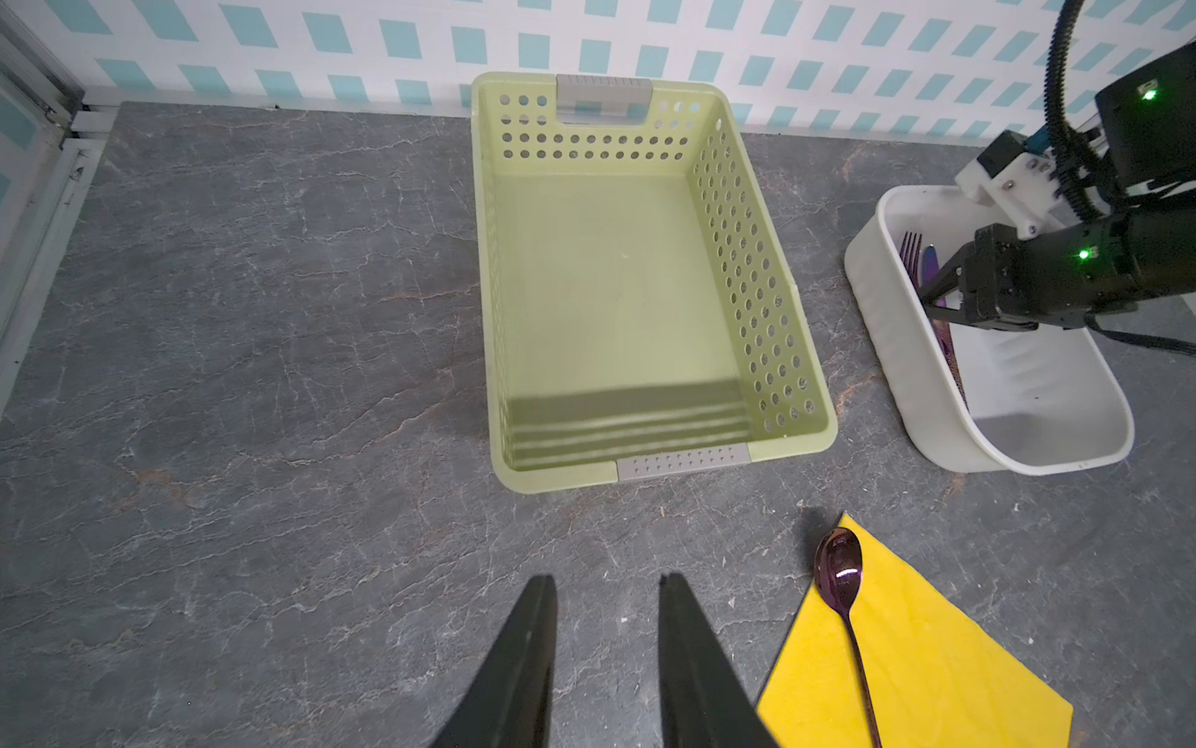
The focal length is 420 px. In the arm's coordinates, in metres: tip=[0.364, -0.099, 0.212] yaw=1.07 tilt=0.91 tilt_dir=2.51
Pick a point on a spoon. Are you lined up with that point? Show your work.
Spoon: at (841, 554)
Spot straight below the gripper: (551, 580)
Offset right in the picture ≈ 0.202 m
Offset up in the picture ≈ 0.012 m
Picture right, in the arm's axes = (cos(yaw), sin(yaw)) = (cos(1.07), sin(1.07)) = (0.480, 0.877)
Picture up, in the arm's axes = (-sin(yaw), cos(yaw)) = (-0.877, 0.480)
Move = offset right × picture right + offset up × picture up = 0.202 × (0.480, 0.877) + 0.012 × (-0.877, 0.480) = (0.086, 0.183) m
Target = tip + move = (0.364, -0.099) + (0.086, 0.183) = (0.450, 0.084) m
Length of the move = √(0.086² + 0.183²) = 0.202 m
Lined up (within 0.02 m)? 0.202 ≥ 0.02, so no
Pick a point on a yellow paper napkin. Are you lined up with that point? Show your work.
Yellow paper napkin: at (957, 694)
Spot straight below the gripper: (551, 580)
Offset right in the picture ≈ 0.285 m
Offset up in the picture ≈ -0.072 m
Picture right, in the arm's axes = (cos(yaw), sin(yaw)) = (cos(1.07), sin(1.07)) = (0.480, 0.877)
Picture up, in the arm's axes = (-sin(yaw), cos(yaw)) = (-0.877, 0.480)
Move = offset right × picture right + offset up × picture up = 0.285 × (0.480, 0.877) + (-0.072) × (-0.877, 0.480) = (0.200, 0.215) m
Target = tip + move = (0.364, -0.099) + (0.200, 0.215) = (0.564, 0.116) m
Length of the move = √(0.200² + 0.215²) = 0.294 m
Lined up (within 0.02 m)? 0.294 ≥ 0.02, so no
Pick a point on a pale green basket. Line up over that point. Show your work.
Pale green basket: at (654, 369)
Spot straight below the gripper: (551, 580)
Offset right in the picture ≈ 0.077 m
Offset up in the picture ≈ 0.144 m
Picture right, in the arm's axes = (cos(yaw), sin(yaw)) = (cos(1.07), sin(1.07)) = (0.480, 0.877)
Picture up, in the arm's axes = (-sin(yaw), cos(yaw)) = (-0.877, 0.480)
Move = offset right × picture right + offset up × picture up = 0.077 × (0.480, 0.877) + 0.144 × (-0.877, 0.480) = (-0.089, 0.137) m
Target = tip + move = (0.364, -0.099) + (-0.089, 0.137) = (0.275, 0.038) m
Length of the move = √((-0.089)² + 0.137²) = 0.163 m
Lined up before moving (within 0.02 m)? 0.163 ≥ 0.02, so no
